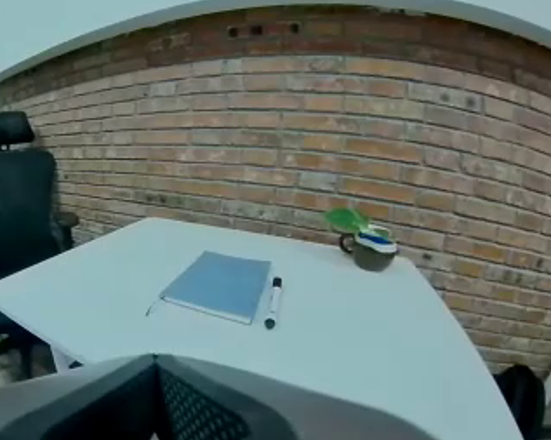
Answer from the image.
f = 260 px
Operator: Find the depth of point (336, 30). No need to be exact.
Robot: Approximately 30 in.
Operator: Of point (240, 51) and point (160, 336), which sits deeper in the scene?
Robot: It would be point (240, 51).
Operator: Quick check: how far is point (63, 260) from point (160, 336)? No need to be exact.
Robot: Just about 13 in.
